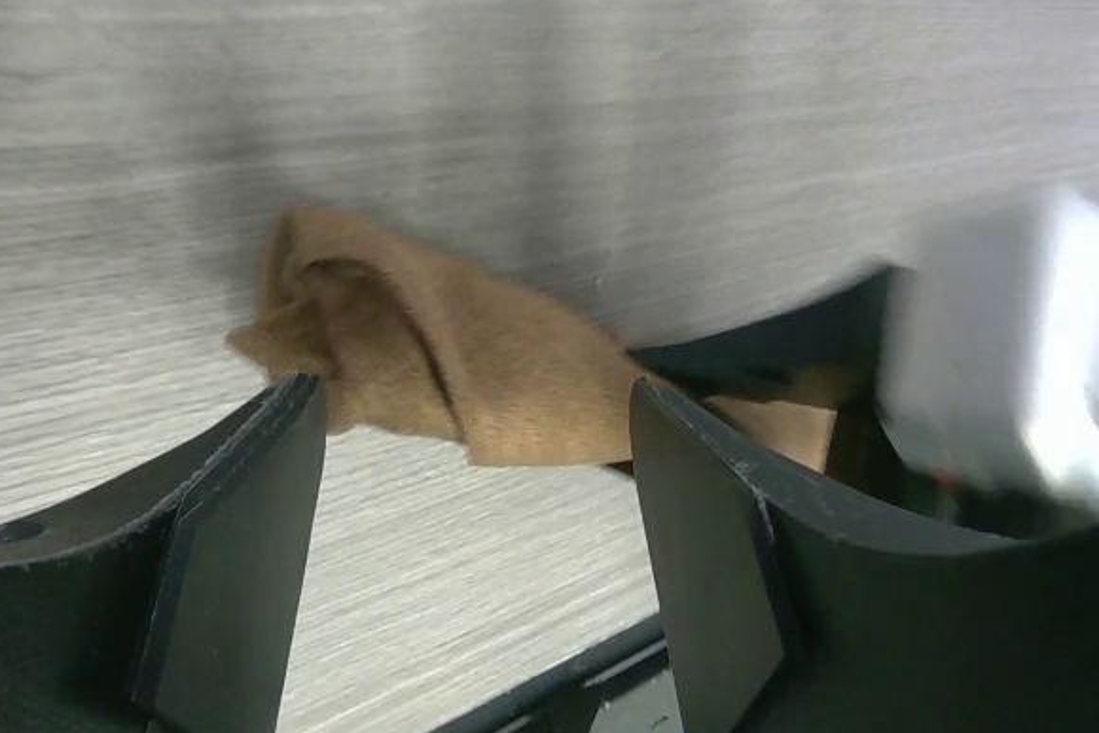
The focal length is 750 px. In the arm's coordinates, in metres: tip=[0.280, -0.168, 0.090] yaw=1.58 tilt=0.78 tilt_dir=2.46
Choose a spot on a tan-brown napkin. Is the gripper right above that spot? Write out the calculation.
Tan-brown napkin: at (427, 345)
Going straight down, the gripper lands at: (388, 333)
Gap right in the image ≈ 0.008 m
Gap up in the image ≈ -0.003 m
Image right, in the arm's axes = (cos(yaw), sin(yaw)) = (cos(1.58), sin(1.58)) = (-0.009, 1.000)
Image up, in the arm's axes = (-sin(yaw), cos(yaw)) = (-1.000, -0.009)
Move = gap right × image right + gap up × image up = 0.008 × (-0.009, 1.000) + (-0.003) × (-1.000, -0.009) = (0.003, 0.008) m
Goal = tip + move = (0.280, -0.168) + (0.003, 0.008) = (0.283, -0.160) m
Length of the move = √(0.003² + 0.008²) = 0.009 m
Lined up (within 0.02 m)? 0.009 < 0.02, so yes
